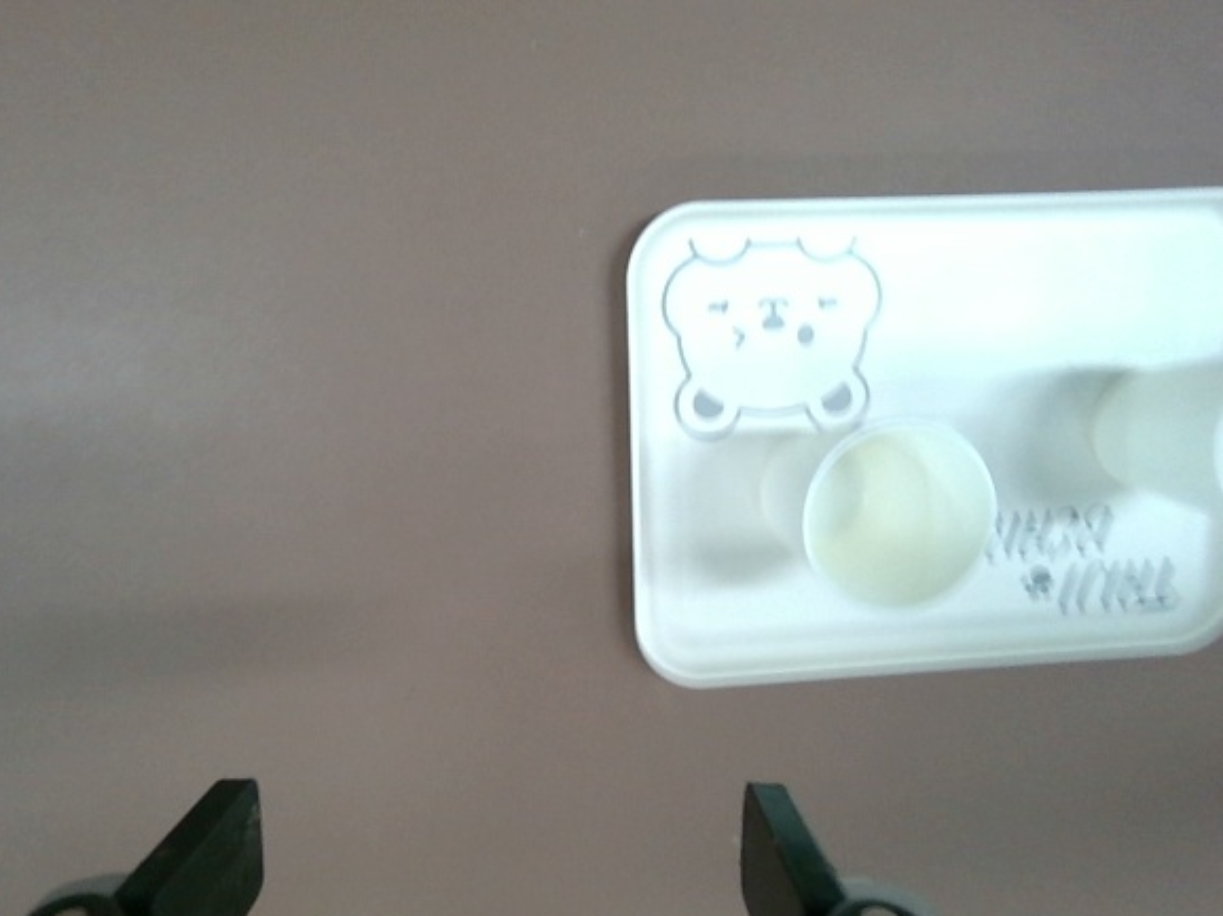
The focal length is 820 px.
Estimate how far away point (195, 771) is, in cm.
39.6
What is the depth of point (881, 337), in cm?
38.5
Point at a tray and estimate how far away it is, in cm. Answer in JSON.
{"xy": [984, 316], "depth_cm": 38.7}
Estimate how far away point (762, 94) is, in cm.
36.4
